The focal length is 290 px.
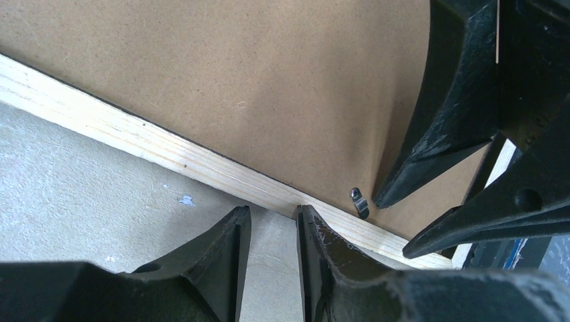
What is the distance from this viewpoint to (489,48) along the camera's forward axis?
104 mm

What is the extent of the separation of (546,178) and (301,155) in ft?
0.331

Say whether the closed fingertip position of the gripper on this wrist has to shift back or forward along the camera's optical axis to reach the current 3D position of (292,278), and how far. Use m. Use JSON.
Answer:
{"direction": "forward", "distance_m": 0.031}

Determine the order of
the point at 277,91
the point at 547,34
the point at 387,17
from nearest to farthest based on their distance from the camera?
1. the point at 547,34
2. the point at 277,91
3. the point at 387,17

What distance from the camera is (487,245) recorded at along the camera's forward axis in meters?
0.252

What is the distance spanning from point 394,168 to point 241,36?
0.104 meters

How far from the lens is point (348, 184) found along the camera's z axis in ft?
0.568

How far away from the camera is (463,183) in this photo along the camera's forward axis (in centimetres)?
21.7

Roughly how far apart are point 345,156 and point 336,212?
0.033 m

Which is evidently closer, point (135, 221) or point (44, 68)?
point (44, 68)

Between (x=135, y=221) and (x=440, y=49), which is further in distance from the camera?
(x=135, y=221)

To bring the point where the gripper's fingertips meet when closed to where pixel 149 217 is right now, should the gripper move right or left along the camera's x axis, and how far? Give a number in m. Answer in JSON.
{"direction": "left", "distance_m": 0.060}

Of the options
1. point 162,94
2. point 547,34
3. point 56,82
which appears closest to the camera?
point 547,34

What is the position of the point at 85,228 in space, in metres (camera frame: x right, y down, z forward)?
(-0.092, 0.029, 0.129)

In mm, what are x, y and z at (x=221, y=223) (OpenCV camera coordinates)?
(-27, 24, 116)

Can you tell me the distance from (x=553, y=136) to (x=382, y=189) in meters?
0.092

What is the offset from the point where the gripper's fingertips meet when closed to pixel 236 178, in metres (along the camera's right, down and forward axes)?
(-0.017, -0.018, -0.012)

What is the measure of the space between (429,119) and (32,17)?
0.534 ft

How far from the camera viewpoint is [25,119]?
0.376 ft

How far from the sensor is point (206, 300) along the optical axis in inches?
2.77

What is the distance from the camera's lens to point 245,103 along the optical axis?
14.1cm

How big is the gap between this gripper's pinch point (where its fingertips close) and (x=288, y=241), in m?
0.034

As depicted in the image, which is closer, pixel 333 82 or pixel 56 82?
pixel 56 82

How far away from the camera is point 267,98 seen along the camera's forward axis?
14.5 cm

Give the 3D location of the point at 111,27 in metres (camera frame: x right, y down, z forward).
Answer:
(-0.071, -0.055, 0.114)

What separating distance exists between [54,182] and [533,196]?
0.605ft

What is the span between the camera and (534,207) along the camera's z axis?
96 millimetres
